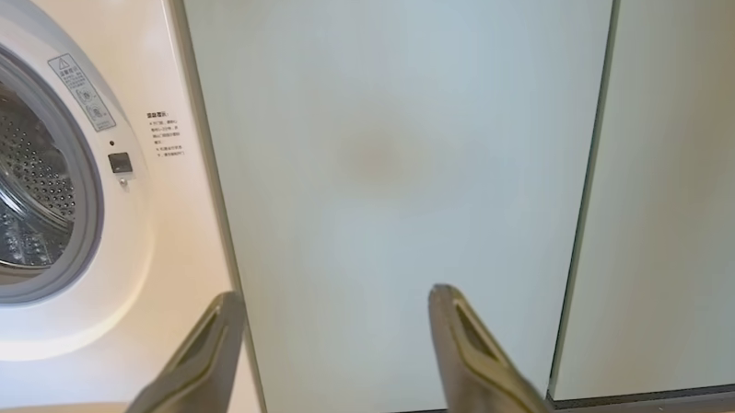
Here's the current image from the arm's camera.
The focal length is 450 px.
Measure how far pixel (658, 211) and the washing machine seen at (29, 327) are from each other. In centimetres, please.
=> About 81.6 centimetres, straight-line.
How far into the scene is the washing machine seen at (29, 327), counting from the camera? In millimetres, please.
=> Depth: 569 millimetres.
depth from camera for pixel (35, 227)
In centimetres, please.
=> Its depth is about 54.9 centimetres.
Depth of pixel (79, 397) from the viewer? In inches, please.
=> It's roughly 23.7 inches from the lens.
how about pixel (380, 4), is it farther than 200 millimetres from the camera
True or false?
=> true
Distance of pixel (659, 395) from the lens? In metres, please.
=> Depth: 0.687 metres.
